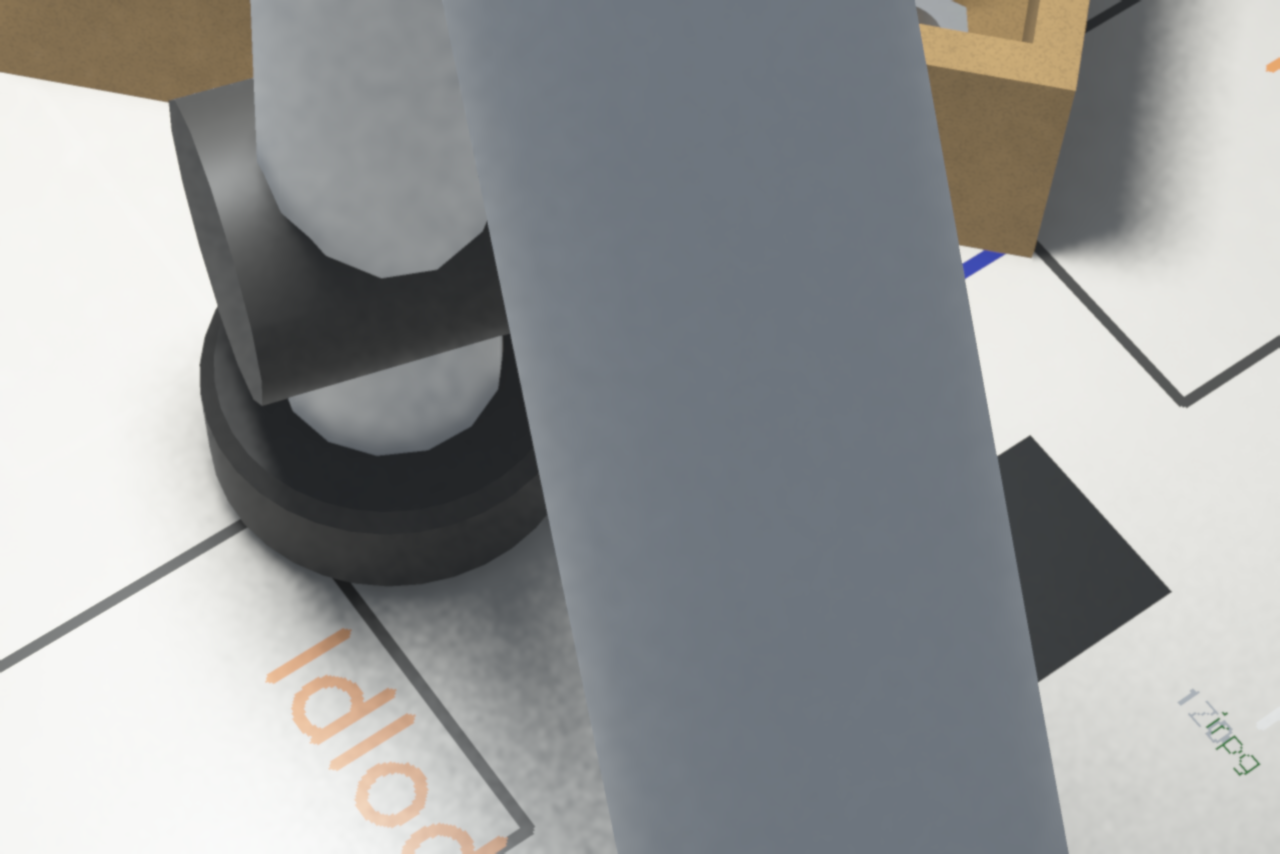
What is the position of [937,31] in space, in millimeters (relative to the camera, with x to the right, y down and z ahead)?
(75, -100, 762)

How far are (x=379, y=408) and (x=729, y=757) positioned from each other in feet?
1.238

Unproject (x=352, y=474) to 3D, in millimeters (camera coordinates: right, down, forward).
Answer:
(-70, 12, 737)

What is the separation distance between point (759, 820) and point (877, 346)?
57 mm

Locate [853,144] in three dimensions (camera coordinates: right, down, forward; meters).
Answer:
(0.024, -0.032, 0.345)

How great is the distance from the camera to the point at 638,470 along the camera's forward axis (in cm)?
35.0

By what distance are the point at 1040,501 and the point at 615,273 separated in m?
0.449

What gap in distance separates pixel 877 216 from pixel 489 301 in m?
0.338

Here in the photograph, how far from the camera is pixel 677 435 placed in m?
0.347

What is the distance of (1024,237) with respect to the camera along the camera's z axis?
2.661 feet

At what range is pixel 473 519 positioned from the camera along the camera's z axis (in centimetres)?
73.8

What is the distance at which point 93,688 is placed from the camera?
29.28 inches

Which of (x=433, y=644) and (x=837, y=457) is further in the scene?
(x=433, y=644)

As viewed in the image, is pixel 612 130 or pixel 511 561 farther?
pixel 511 561

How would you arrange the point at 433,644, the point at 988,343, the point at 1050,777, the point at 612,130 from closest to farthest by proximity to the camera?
the point at 612,130 < the point at 1050,777 < the point at 433,644 < the point at 988,343

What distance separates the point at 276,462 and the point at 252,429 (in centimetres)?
1.1

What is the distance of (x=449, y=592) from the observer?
761 mm

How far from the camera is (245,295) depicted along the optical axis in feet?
2.157

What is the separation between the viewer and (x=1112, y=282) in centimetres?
81.6

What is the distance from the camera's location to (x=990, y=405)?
0.794 m

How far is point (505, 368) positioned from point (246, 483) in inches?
2.76

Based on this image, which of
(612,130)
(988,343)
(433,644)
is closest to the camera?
(612,130)

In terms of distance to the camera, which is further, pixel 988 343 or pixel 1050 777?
pixel 988 343
